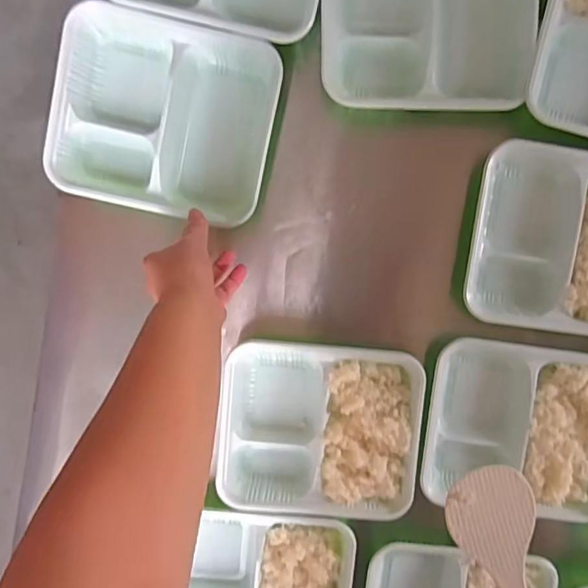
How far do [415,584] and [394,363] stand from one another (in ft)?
0.952

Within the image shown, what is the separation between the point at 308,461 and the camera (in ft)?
1.910

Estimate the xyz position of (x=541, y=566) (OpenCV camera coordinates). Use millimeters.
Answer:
(291, 319, 553)

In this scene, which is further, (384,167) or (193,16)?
(384,167)

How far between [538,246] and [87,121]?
1.650 feet

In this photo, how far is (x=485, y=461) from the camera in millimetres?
563

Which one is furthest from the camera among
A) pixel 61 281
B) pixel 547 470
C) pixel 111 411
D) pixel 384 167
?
pixel 384 167

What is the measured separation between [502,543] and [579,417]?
24.1cm

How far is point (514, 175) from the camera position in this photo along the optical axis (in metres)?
0.557

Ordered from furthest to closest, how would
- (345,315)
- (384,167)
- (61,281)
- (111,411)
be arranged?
(345,315) > (384,167) > (61,281) > (111,411)

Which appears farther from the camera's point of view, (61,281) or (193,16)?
(61,281)

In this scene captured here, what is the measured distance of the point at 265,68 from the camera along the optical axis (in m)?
0.566

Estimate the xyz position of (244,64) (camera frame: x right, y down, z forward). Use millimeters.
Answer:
(-45, -235, 577)

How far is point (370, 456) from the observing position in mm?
560

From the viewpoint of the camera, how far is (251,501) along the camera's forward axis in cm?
57.1

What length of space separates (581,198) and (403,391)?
278 mm

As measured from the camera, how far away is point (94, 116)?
0.606 m

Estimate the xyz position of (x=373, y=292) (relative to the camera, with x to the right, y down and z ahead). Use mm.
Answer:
(138, 2, 851)

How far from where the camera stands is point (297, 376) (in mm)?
596

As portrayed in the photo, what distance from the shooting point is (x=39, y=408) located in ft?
2.067

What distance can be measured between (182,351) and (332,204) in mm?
479

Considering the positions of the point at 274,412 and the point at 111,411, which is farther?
the point at 274,412

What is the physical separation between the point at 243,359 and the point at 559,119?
43.1 cm
